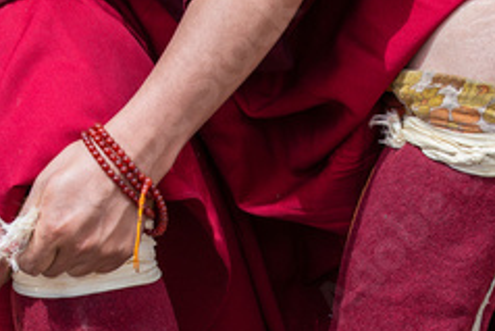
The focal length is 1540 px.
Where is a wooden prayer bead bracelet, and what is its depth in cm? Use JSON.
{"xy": [127, 180], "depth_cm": 109.2}
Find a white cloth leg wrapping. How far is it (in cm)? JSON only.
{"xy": [464, 146], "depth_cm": 113.5}
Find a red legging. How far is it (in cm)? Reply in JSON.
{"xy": [412, 313], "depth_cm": 118.1}
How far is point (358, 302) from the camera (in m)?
1.203
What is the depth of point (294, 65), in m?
1.208
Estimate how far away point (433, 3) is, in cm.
113.7
